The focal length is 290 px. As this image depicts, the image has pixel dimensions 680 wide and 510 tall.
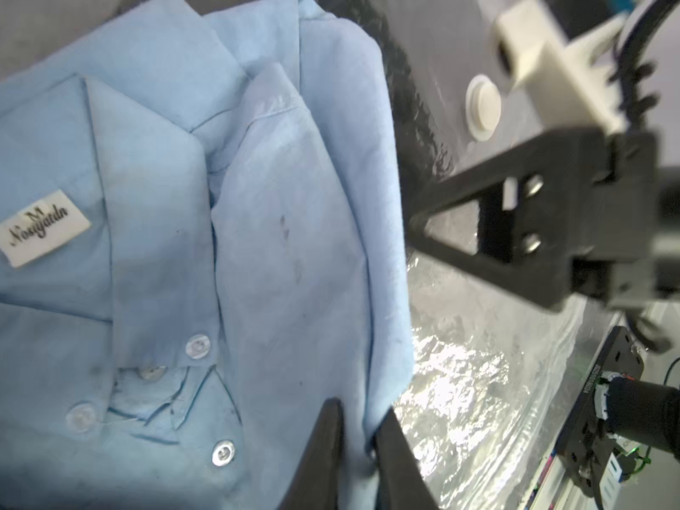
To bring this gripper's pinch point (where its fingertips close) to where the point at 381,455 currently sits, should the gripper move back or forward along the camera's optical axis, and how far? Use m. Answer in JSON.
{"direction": "back", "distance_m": 0.026}

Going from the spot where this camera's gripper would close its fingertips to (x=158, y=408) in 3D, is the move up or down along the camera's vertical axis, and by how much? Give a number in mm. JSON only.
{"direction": "down", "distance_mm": 28}

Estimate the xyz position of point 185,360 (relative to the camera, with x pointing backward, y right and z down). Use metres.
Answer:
(-0.158, -0.083, 0.053)

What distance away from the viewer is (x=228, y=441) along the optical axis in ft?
0.55

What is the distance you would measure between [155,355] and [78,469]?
59 mm

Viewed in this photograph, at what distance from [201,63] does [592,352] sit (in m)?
0.49

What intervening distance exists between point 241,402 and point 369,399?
97 mm

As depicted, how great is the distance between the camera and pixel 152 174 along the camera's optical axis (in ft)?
0.48

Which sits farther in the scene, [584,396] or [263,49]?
[584,396]

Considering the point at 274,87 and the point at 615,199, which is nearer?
the point at 615,199

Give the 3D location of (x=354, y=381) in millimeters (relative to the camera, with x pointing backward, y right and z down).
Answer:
(-90, 5, 37)

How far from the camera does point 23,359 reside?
13.2cm

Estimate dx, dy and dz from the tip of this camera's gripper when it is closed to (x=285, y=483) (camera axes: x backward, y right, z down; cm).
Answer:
(-3.2, -2.7, 4.5)

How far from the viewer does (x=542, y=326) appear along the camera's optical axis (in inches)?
12.63

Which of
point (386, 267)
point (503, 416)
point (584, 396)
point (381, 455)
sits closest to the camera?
point (381, 455)

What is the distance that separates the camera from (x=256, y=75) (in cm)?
16.3

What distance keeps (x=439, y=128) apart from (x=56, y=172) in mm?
300

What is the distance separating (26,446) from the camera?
5.31 inches

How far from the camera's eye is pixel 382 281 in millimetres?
100

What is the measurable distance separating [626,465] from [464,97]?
1.531 ft

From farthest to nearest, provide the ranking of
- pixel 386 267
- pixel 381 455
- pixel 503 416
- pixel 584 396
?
pixel 584 396, pixel 503 416, pixel 386 267, pixel 381 455

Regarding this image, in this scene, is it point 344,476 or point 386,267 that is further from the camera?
point 386,267

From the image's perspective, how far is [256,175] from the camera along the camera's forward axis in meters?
0.14

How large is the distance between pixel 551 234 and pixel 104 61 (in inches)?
8.57

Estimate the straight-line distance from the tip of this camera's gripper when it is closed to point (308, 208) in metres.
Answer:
0.08

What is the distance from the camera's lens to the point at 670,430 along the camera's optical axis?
26.7 centimetres

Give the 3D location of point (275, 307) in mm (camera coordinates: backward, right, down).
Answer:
(-140, -31, 24)
